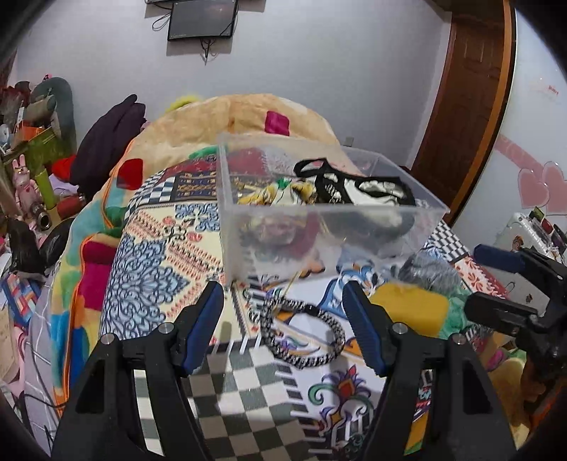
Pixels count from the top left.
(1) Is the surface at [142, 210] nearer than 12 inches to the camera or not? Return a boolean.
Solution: true
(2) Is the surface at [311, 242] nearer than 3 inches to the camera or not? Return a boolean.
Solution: false
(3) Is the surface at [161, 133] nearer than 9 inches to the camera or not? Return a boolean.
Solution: false
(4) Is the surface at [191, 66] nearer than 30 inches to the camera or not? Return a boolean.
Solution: false
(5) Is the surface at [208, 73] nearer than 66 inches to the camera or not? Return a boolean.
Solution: true
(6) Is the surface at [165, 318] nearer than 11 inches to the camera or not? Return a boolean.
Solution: true
